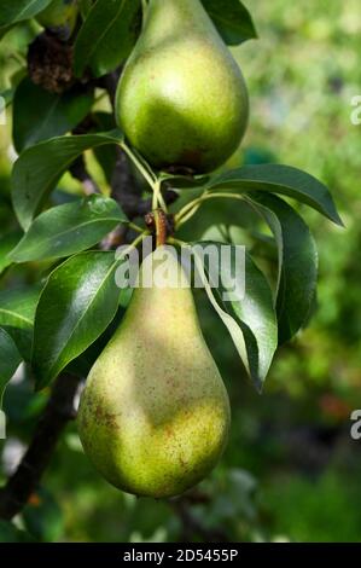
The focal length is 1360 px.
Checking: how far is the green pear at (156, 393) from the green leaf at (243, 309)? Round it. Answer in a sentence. That's roughly 7 centimeters.
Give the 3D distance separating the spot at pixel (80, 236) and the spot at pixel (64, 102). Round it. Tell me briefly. ~14 centimeters
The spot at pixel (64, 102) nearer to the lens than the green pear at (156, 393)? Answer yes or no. no
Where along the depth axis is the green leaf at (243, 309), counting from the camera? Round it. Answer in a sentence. Its depth is about 63 centimeters.
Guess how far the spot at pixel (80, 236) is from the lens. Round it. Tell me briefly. Roughly 64 centimeters from the viewpoint.
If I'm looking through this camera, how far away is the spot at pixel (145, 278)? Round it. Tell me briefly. Roughly 62 centimeters from the viewpoint.
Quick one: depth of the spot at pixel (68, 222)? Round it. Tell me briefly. 65 centimeters, roughly.
